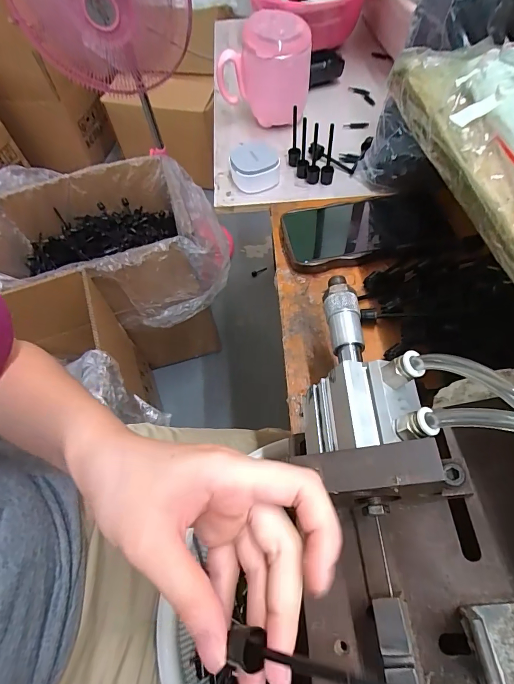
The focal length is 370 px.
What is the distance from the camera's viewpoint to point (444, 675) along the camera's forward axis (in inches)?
6.57

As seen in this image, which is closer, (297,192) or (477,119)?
(477,119)

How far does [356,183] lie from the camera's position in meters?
0.44

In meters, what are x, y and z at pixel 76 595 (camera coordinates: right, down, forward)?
(-0.160, 0.226, 0.316)

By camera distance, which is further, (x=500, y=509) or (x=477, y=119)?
(x=477, y=119)

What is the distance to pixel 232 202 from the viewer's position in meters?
0.43

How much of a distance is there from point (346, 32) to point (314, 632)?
0.74 m

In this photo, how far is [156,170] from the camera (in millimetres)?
964

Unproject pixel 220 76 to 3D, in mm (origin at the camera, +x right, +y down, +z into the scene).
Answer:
(-43, -322, 474)

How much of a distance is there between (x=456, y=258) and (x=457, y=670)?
31.5 cm

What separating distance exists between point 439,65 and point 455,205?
18.2cm

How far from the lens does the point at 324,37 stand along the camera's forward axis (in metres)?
0.56

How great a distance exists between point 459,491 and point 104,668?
0.36 metres

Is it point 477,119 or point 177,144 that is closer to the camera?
point 477,119

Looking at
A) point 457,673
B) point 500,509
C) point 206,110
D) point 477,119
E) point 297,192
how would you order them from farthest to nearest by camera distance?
point 206,110 → point 297,192 → point 477,119 → point 500,509 → point 457,673

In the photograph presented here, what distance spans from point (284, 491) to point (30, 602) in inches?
9.67

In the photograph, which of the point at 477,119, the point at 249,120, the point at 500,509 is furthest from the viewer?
the point at 249,120

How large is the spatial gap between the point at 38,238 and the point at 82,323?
37.1 centimetres

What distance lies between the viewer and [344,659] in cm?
18.5

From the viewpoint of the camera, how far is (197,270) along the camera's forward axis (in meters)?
0.86

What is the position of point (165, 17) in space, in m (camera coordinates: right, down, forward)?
(-0.194, -0.696, 0.854)

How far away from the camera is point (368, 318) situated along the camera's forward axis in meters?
0.32

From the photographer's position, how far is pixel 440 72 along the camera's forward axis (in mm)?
259
